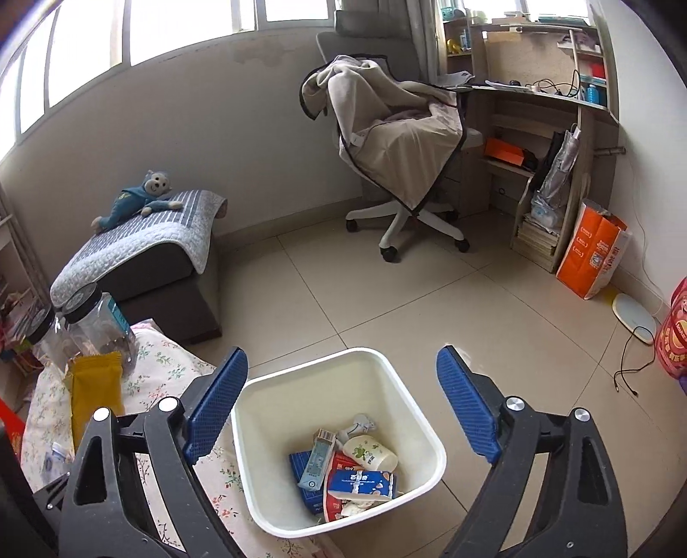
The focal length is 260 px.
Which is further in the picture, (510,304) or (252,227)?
(252,227)

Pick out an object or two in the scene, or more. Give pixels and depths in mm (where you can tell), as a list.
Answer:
- beige blanket (386, 145): 710 mm
- bin (257, 412): 339 mm
- orange bag (592, 253)

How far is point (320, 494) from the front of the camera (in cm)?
35.4

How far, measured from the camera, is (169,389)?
322 millimetres

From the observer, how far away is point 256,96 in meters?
0.919

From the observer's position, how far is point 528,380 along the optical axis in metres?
0.533

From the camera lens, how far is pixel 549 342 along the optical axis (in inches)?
23.93

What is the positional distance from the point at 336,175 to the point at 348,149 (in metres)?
0.598

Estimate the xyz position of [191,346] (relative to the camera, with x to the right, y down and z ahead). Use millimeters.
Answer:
(-491, 212, 737)

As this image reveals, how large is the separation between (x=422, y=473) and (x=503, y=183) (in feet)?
5.105

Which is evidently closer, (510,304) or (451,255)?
(510,304)

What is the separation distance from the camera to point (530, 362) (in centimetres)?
57.4

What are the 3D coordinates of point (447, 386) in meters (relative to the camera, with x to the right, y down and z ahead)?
(0.042, 0.043, 0.097)

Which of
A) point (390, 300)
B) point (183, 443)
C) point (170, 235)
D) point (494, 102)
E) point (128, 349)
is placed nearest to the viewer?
point (183, 443)

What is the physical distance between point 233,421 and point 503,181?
1656 millimetres

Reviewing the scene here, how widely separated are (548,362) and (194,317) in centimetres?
102.6

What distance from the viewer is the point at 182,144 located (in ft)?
2.900

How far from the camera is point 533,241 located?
904 millimetres
